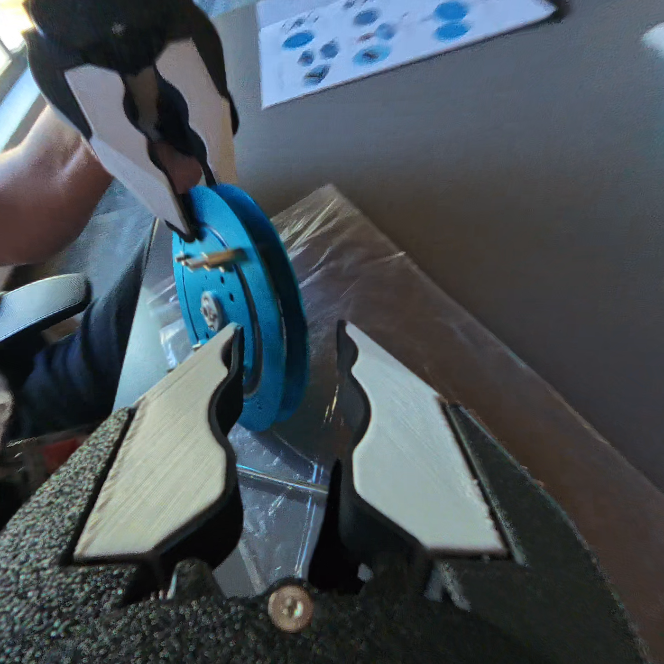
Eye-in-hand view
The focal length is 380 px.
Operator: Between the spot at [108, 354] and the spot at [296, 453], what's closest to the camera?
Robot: the spot at [296, 453]
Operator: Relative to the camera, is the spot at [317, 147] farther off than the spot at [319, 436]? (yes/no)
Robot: yes
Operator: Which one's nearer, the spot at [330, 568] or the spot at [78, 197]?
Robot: the spot at [330, 568]
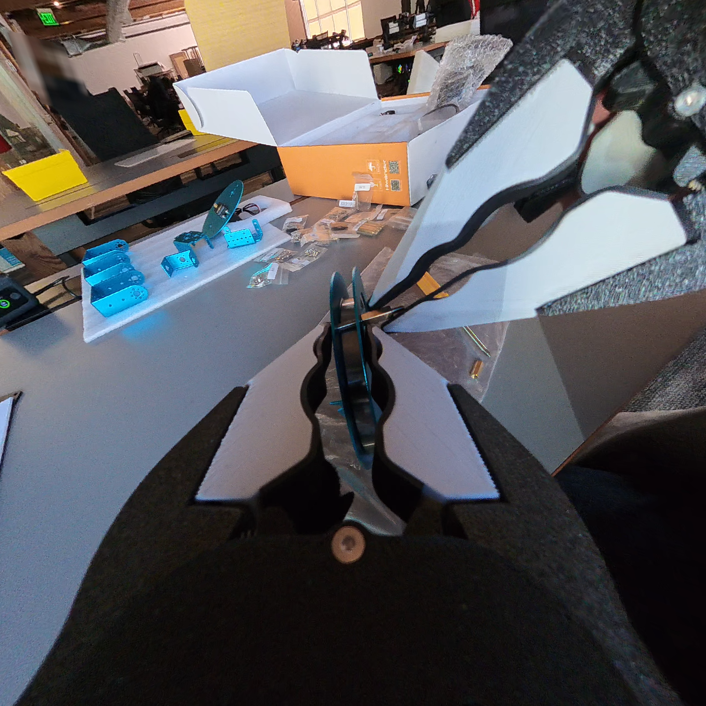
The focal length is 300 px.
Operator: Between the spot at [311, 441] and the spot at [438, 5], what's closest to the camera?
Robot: the spot at [311, 441]
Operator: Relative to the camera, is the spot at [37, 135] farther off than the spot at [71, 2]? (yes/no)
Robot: no
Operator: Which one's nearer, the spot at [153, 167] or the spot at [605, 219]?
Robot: the spot at [605, 219]
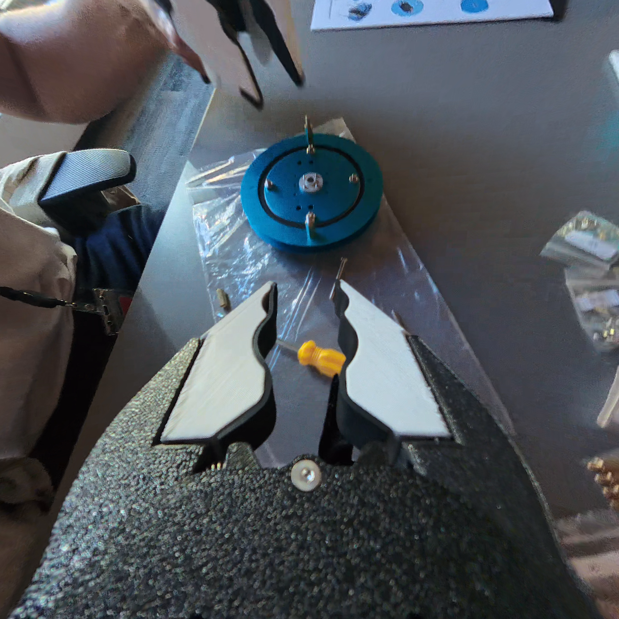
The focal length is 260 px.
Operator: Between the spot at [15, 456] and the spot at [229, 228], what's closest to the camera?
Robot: the spot at [229, 228]
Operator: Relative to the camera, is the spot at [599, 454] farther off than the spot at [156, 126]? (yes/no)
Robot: no
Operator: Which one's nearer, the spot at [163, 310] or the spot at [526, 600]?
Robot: the spot at [526, 600]
